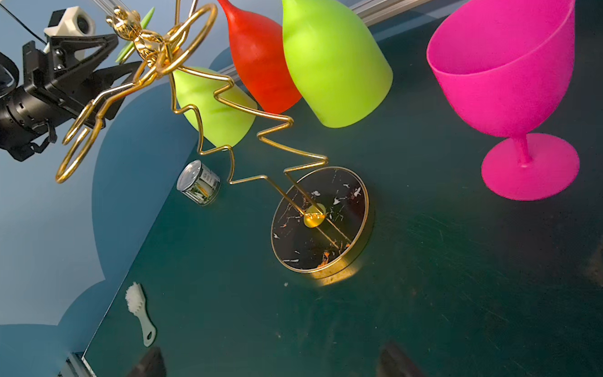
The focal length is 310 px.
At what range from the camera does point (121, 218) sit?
760 mm

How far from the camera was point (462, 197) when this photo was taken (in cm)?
35.8

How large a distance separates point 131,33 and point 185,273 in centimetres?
44.4

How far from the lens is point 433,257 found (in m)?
0.341

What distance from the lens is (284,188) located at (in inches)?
21.06

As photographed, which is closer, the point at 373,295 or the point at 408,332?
the point at 408,332

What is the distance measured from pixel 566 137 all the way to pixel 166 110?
2.796 feet

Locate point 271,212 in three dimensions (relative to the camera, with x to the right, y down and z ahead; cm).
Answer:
(-5.3, 3.7, 52.2)

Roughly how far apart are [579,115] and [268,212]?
1.301 ft

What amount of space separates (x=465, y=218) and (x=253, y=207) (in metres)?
0.336

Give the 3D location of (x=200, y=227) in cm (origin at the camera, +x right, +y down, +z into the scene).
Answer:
(-21.6, 7.6, 62.8)

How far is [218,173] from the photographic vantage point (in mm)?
700

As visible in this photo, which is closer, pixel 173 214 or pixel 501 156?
pixel 501 156

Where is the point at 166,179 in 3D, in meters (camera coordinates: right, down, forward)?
(-0.397, -0.026, 0.851)

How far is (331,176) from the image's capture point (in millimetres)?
461

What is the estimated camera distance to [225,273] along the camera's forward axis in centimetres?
51.1

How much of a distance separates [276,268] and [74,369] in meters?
0.574

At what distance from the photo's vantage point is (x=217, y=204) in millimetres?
634

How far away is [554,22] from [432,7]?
0.314 m

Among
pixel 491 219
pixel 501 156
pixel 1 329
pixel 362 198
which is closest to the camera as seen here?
pixel 491 219

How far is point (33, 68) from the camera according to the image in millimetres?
308

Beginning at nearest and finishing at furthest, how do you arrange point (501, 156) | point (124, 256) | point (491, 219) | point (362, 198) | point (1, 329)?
point (491, 219), point (501, 156), point (362, 198), point (1, 329), point (124, 256)

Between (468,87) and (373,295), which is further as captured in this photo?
(373,295)
